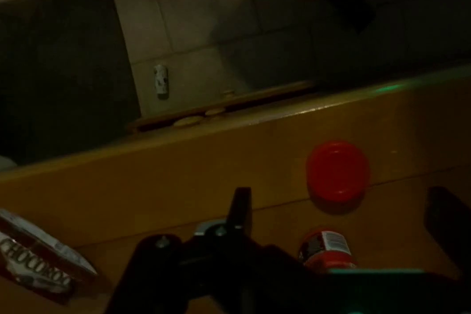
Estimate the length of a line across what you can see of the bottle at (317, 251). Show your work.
Real span ~ 4.6 cm
Edge pixels: (298, 254), (348, 247)
Span in pixels = sqrt((348 - 298)**2 + (254 - 247)**2) = 50 px
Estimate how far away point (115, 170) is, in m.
0.298
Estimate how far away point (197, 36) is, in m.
1.151
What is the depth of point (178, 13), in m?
1.131
